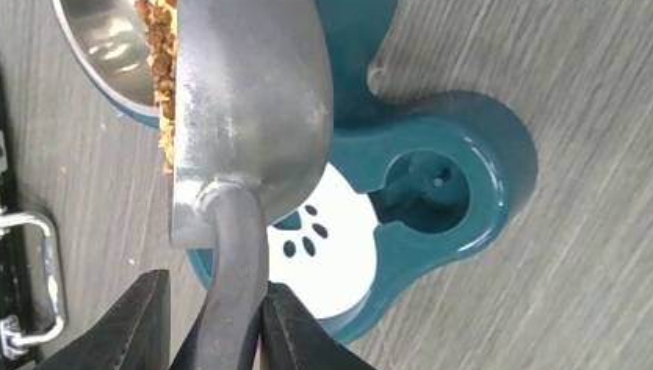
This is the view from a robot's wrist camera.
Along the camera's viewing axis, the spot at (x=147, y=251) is 0.404 m out.
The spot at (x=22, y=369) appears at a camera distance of 0.471 m.
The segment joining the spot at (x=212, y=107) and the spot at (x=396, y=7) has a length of 0.162 m.
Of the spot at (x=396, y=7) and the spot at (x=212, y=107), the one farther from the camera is the spot at (x=396, y=7).
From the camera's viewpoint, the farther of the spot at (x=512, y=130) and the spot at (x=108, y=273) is the spot at (x=108, y=273).
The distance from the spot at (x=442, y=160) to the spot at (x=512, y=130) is 0.028 m.
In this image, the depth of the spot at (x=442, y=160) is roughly 0.274 m.
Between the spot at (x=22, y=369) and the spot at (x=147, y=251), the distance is 0.164 m.
